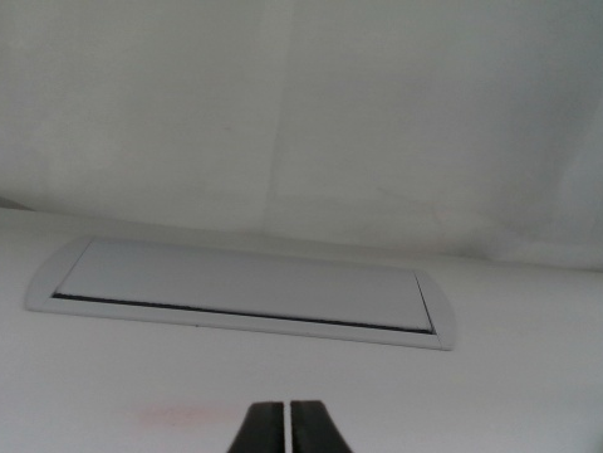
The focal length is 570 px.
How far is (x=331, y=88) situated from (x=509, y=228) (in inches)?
9.33

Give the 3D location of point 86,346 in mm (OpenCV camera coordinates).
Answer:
(-150, 84, 400)

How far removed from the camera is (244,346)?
0.420 m

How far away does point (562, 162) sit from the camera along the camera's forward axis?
54.7 centimetres

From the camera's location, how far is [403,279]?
1.749 feet

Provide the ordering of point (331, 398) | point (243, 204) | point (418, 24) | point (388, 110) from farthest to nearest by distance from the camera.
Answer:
point (243, 204), point (388, 110), point (418, 24), point (331, 398)

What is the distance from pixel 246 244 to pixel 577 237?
0.340m

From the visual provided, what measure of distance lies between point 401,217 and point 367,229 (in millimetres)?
37

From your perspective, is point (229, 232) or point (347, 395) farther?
point (229, 232)

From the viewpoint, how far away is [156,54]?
1.631ft

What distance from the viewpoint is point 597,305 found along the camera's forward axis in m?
0.538

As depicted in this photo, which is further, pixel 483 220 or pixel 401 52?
pixel 483 220

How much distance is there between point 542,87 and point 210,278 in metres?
0.340

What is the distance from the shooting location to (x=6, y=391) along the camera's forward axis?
0.356m

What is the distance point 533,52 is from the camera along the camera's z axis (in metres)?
0.495

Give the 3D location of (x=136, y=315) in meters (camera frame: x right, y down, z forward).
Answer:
(-0.126, 0.068, 0.435)

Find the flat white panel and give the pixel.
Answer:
[240, 295]

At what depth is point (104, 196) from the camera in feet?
1.871
